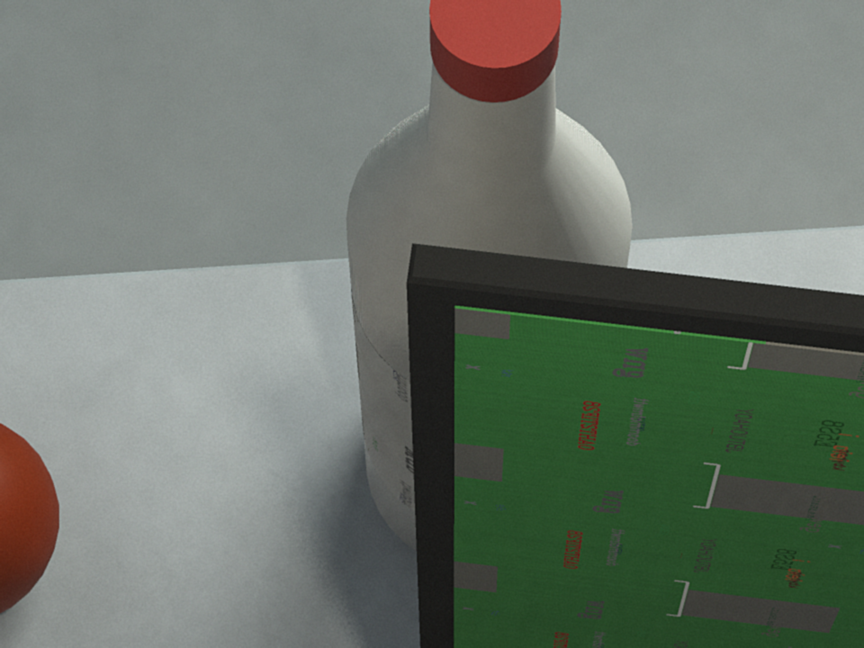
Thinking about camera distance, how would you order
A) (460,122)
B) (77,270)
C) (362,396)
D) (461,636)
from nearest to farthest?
(460,122) < (461,636) < (362,396) < (77,270)

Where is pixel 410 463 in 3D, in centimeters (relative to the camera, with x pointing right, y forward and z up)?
(-0.6, 81.8, -4.1)

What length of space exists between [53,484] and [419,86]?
1143mm

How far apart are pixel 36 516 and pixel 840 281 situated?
0.281 metres

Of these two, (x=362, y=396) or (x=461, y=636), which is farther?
(x=362, y=396)

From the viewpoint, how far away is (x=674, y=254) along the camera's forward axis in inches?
36.79

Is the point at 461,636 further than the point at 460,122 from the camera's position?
Yes

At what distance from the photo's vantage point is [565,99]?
1.981m

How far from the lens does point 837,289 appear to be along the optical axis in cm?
92.9

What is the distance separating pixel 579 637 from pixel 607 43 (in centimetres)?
133.4

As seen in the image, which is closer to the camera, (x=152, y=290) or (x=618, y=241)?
(x=618, y=241)

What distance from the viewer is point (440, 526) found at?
24.88 inches

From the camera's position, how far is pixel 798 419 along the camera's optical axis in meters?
0.541

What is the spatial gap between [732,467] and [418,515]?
0.284ft

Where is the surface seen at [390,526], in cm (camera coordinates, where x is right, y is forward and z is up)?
(-1.4, 89.6, -6.6)

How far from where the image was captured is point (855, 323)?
1.641 feet

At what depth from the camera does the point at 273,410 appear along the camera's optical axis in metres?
0.914

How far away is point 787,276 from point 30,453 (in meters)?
0.261

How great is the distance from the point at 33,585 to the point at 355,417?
4.78 inches

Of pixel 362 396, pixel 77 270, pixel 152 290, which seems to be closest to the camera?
pixel 362 396

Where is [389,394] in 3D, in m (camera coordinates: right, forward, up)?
(-0.012, 0.780, -0.020)

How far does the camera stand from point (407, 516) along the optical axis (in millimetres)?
868

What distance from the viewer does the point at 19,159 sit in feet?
6.446
